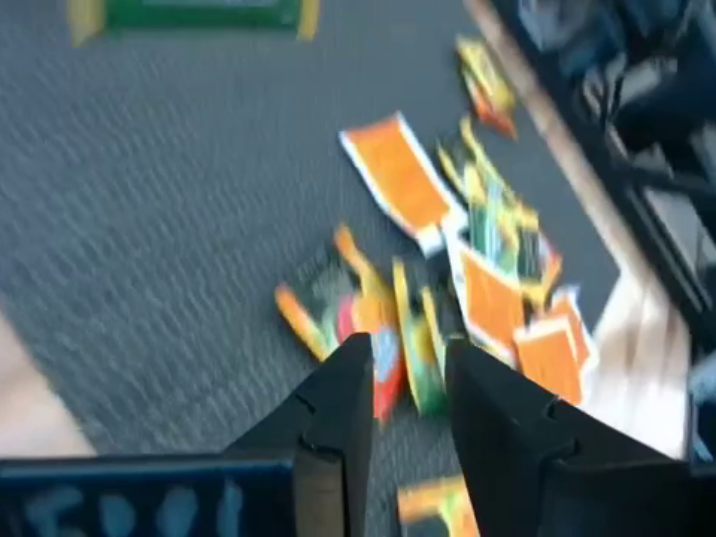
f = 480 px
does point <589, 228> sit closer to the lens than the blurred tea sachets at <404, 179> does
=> Nope
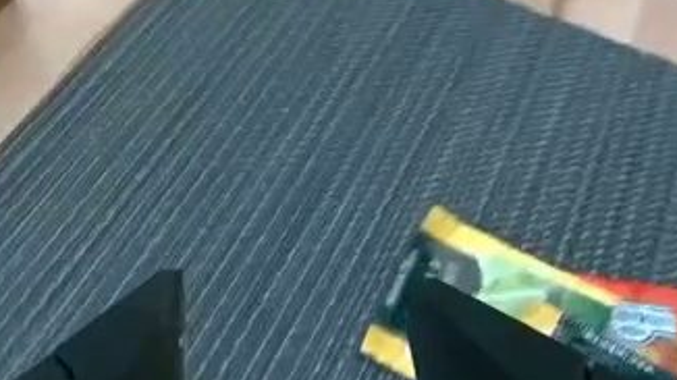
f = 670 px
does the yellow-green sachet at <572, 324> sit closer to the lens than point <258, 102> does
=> Yep
